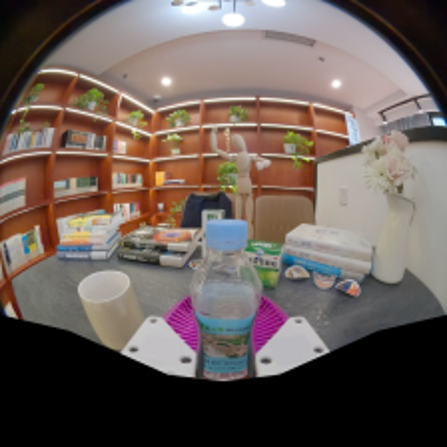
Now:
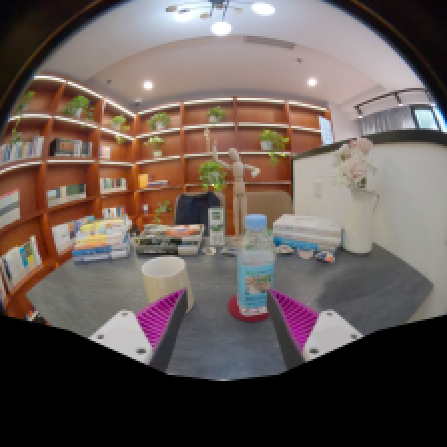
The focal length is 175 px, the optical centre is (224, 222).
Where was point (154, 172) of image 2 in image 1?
[172, 170]
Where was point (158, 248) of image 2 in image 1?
[139, 254]
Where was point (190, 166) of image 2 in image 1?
[209, 166]
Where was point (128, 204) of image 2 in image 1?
[143, 201]
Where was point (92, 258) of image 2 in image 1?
[74, 255]
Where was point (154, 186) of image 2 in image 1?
[171, 185]
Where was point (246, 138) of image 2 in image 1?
[269, 140]
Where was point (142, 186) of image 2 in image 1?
[159, 184]
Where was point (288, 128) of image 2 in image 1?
[312, 132]
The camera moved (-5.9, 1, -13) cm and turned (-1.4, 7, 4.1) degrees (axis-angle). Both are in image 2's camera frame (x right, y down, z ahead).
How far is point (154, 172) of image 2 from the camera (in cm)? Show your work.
Same point in image 1: (172, 170)
Lens distortion: too large to triangulate
Estimated depth ≈ 247.2 cm
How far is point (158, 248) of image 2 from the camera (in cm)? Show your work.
Same point in image 1: (139, 254)
Lens distortion: too large to triangulate
Estimated depth ≈ 52.4 cm
